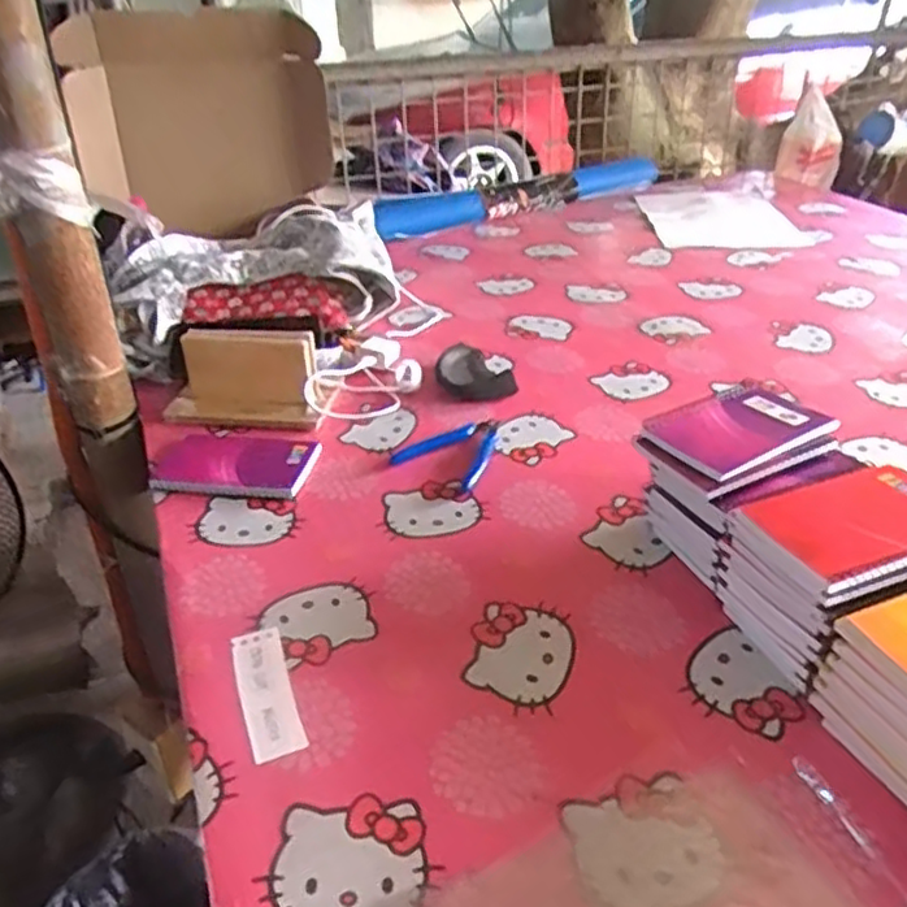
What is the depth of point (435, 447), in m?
0.738
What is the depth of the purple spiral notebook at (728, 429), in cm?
62.0
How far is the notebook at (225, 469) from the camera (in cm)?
73.1
